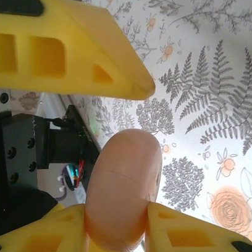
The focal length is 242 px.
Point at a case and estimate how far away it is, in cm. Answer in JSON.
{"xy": [123, 192], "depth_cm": 7.9}
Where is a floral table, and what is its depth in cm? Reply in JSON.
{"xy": [234, 136], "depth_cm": 22.3}
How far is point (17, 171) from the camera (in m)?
0.132
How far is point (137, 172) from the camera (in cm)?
8.2
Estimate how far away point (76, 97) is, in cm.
51.6
